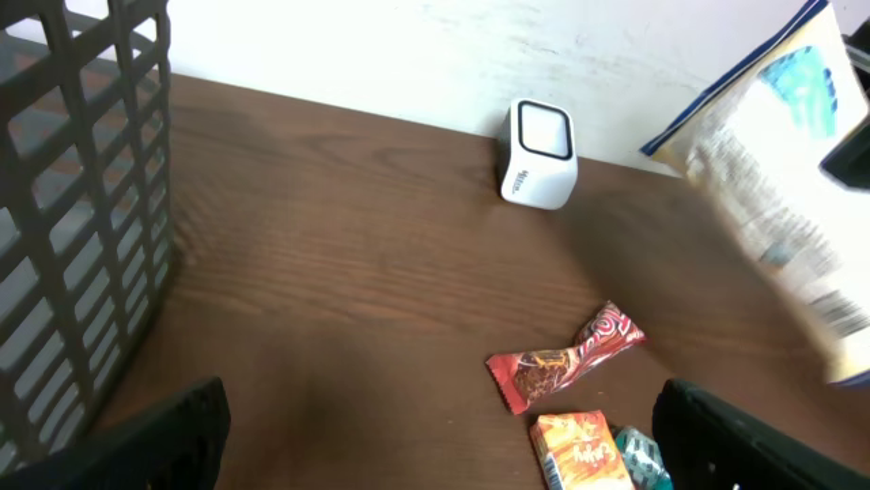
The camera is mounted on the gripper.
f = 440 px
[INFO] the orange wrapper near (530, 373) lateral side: right
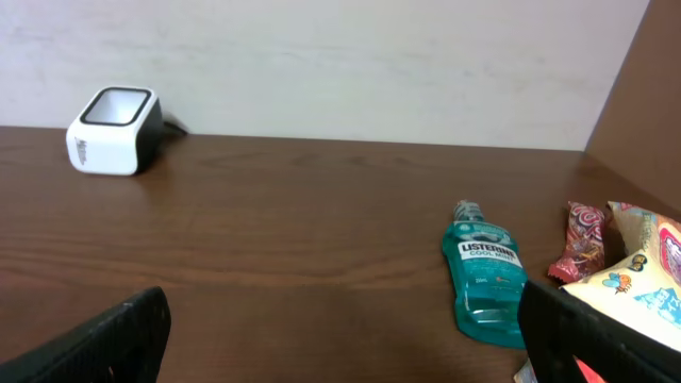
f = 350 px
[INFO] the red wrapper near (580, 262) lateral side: right
